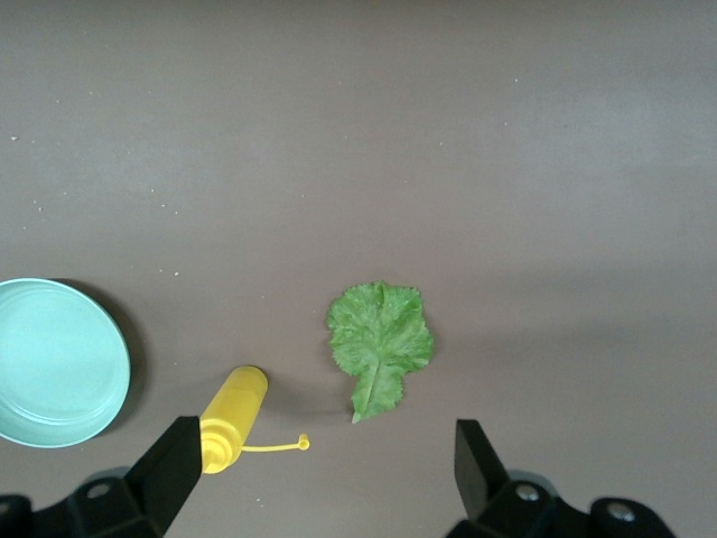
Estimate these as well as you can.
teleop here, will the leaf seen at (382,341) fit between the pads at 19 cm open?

Yep.

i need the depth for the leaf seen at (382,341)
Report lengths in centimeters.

49.7 cm.

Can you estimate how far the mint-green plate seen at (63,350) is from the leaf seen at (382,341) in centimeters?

37.0 cm.

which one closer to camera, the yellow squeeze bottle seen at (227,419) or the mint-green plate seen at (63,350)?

The yellow squeeze bottle.

